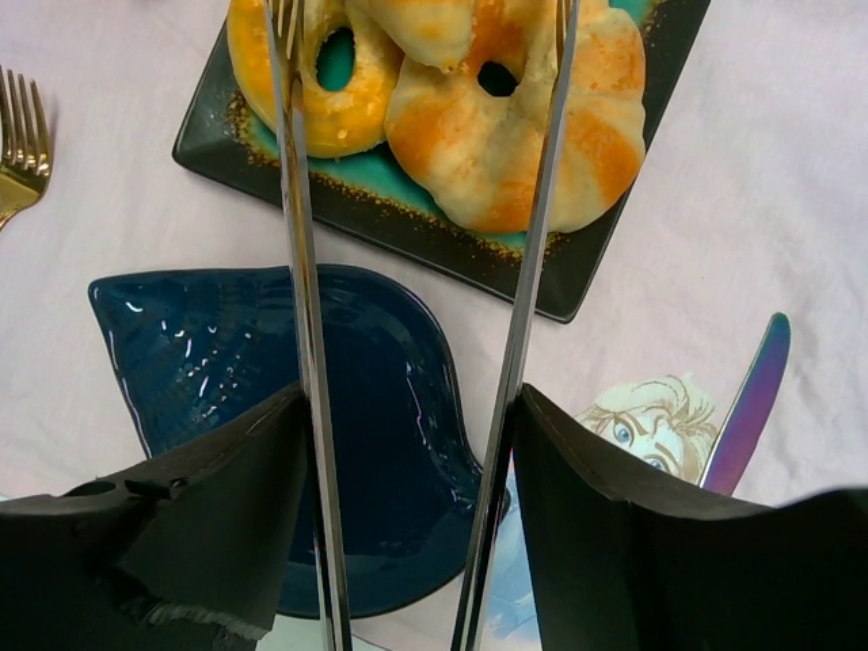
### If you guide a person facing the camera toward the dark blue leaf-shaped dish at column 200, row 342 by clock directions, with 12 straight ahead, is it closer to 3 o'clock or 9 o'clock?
3 o'clock

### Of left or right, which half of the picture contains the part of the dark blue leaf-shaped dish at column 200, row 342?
Left

